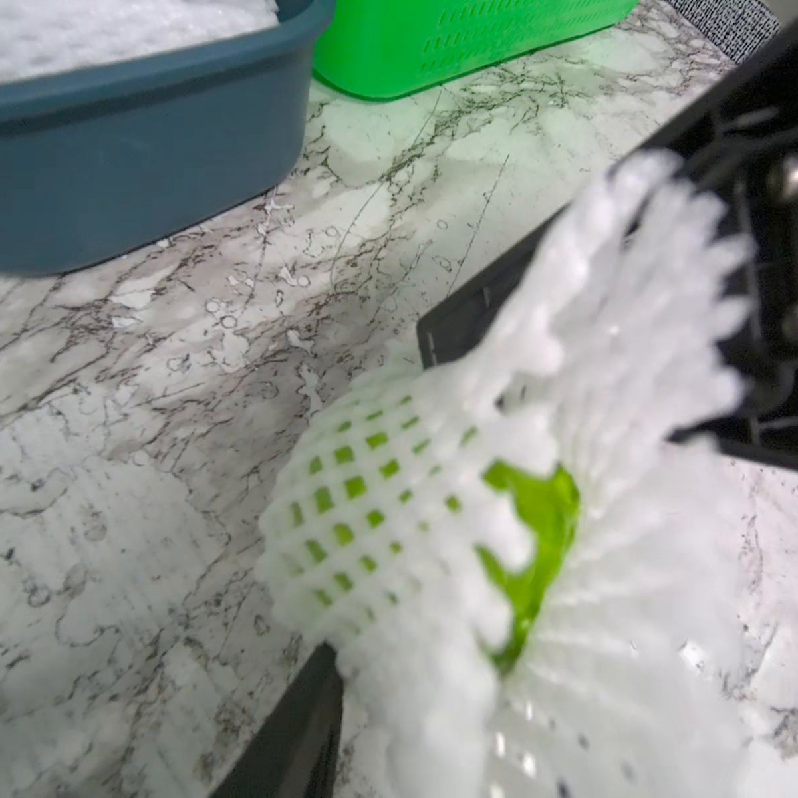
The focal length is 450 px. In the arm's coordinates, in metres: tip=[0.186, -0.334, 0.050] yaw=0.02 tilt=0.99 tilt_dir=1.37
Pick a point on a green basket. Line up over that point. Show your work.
Green basket: pixel (393, 48)
Where the gripper would land: (389, 658)
Offset right in the image: about -0.016 m
Offset up in the image: about 0.224 m
Image right, in the arm's axes = (cos(yaw), sin(yaw)) = (cos(0.02), sin(0.02)) = (1.000, 0.020)
Image up, in the arm's axes = (-sin(yaw), cos(yaw)) = (-0.020, 1.000)
Move = offset right * image right + offset up * image up = -0.016 * (1.000, 0.020) + 0.224 * (-0.020, 1.000) = (-0.020, 0.224) m
Target = tip + move = (0.186, -0.334) + (-0.020, 0.224) = (0.166, -0.110) m
Length of the move = sqrt((-0.020)^2 + 0.224^2) = 0.225 m
Lined up already (within 0.02 m)? 0.225 >= 0.02, so no
